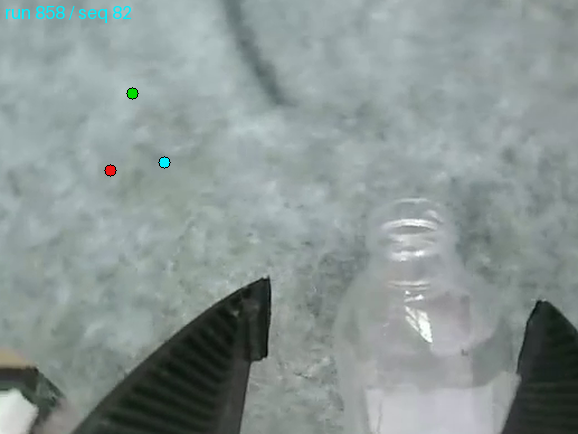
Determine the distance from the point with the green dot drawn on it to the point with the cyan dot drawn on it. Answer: 0.7 inches
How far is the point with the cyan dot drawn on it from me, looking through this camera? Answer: 5.0 inches
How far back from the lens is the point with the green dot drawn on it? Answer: 4.8 inches
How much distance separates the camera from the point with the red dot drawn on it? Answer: 5.1 inches
